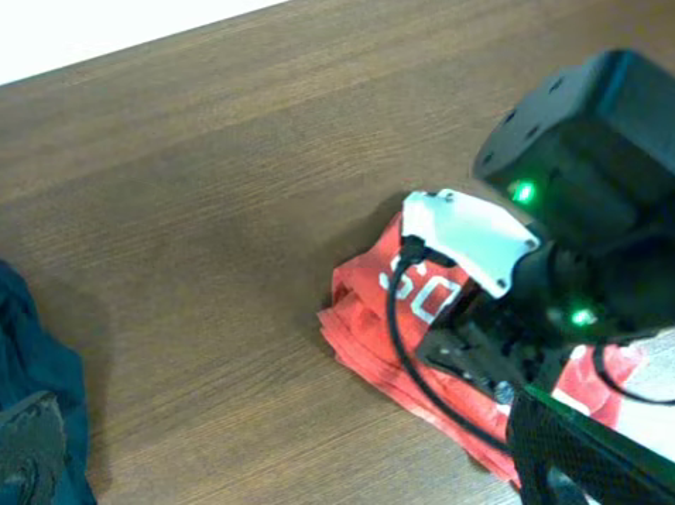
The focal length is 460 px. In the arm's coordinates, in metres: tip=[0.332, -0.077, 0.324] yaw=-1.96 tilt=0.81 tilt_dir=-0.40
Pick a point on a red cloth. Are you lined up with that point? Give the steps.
Red cloth: at (355, 329)
Spot straight below the gripper: (280, 419)
Gap right in the picture ≈ 0.066 m
Gap up in the picture ≈ 0.079 m
Picture right, in the arm's axes = (cos(yaw), sin(yaw)) = (cos(-1.96), sin(-1.96)) = (-0.379, -0.925)
Picture up, in the arm's axes = (-sin(yaw), cos(yaw)) = (0.925, -0.379)
Move = gap right × picture right + gap up × picture up = 0.066 × (-0.379, -0.925) + 0.079 × (0.925, -0.379) = (0.048, -0.091) m
New position = tip + move = (0.332, -0.077) + (0.048, -0.091) = (0.380, -0.168) m
Length of the move = √(0.048² + (-0.091)²) = 0.103 m
Lined up (within 0.02 m)? 0.103 ≥ 0.02, so no
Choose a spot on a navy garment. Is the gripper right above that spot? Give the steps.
Navy garment: at (16, 363)
Spot straight below the gripper: (280, 419)
Gap right in the picture ≈ -0.223 m
Gap up in the picture ≈ 0.040 m
Picture right, in the arm's axes = (cos(yaw), sin(yaw)) = (cos(-1.96), sin(-1.96)) = (-0.379, -0.925)
Picture up, in the arm's axes = (-sin(yaw), cos(yaw)) = (0.925, -0.379)
Move = gap right × picture right + gap up × picture up = -0.223 × (-0.379, -0.925) + 0.040 × (0.925, -0.379) = (0.122, 0.191) m
New position = tip + move = (0.332, -0.077) + (0.122, 0.191) = (0.454, 0.114) m
Length of the move = √(0.122² + 0.191²) = 0.227 m
Lined up (within 0.02 m)? 0.227 ≥ 0.02, so no
